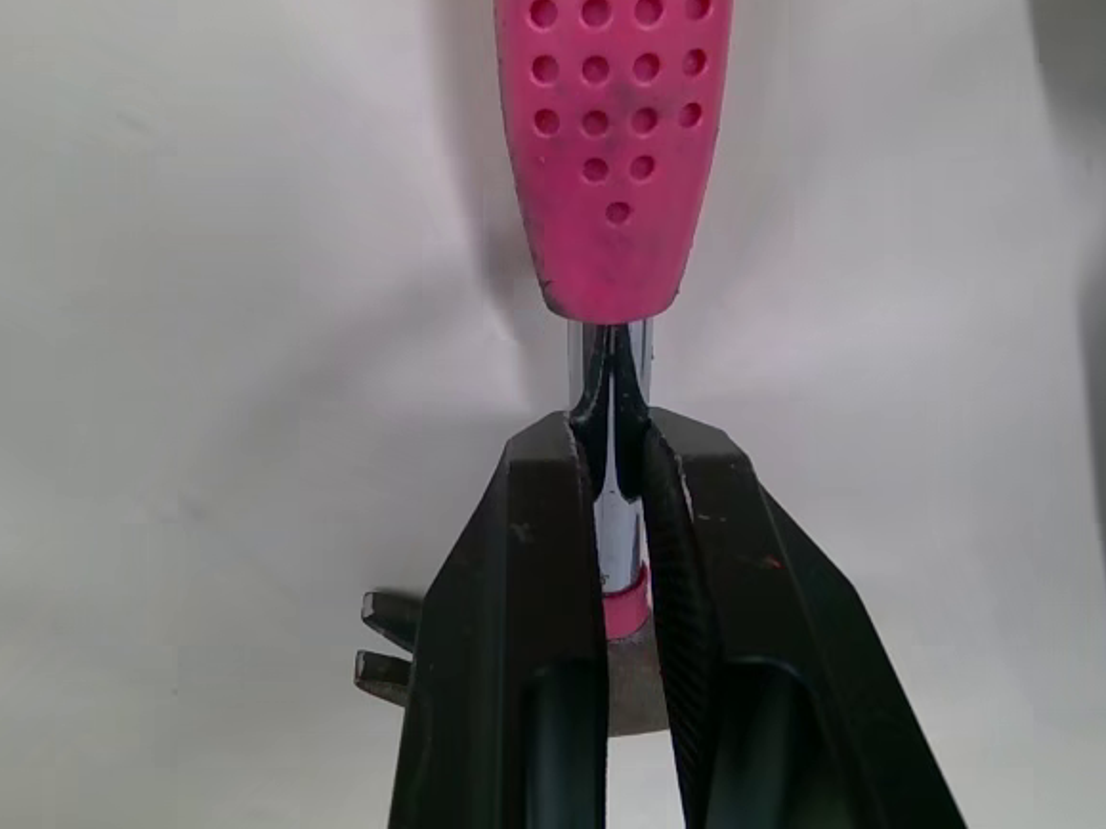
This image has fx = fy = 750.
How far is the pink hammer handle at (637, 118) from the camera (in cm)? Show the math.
True span: about 2.0 cm
Endpoints: (505, 118), (717, 118)
Apparent span = 717 - 505 = 212 px
Distance = focal length * true span / apparent span = 750 * 2.0 / 212 = 7.1 cm
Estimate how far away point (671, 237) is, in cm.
7.7
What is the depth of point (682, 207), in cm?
7.5
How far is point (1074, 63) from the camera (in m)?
0.08
